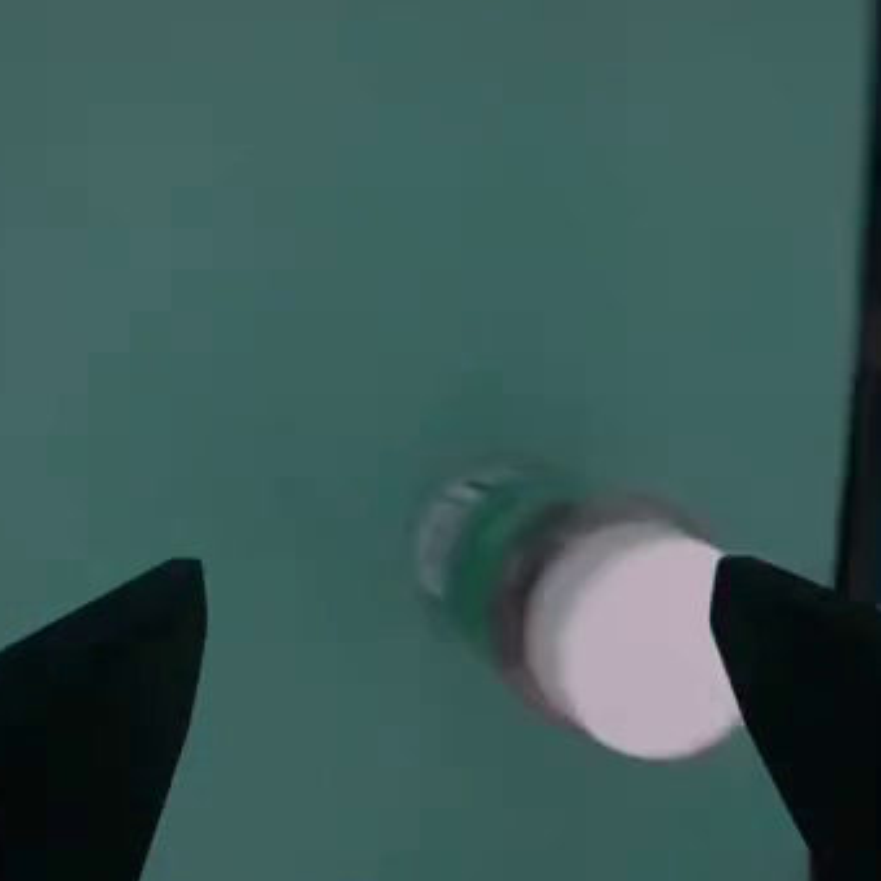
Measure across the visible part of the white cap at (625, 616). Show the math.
True span ≈ 5.0 cm
Edges: (615, 527), (641, 758)
Span in the image = √((641 - 615)² + (758 - 527)²) = 232 px
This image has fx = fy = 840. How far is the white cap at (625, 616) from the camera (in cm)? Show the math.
Distance = focal length · true span / span in the image = 840 · 5.0 / 232 = 18.1 cm
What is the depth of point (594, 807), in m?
0.32
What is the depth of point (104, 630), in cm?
8.4
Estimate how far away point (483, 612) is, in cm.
20.9
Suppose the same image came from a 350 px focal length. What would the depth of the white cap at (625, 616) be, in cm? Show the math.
Distance = focal length · true span / span in the image = 350 · 5.0 / 232 = 7.5 cm
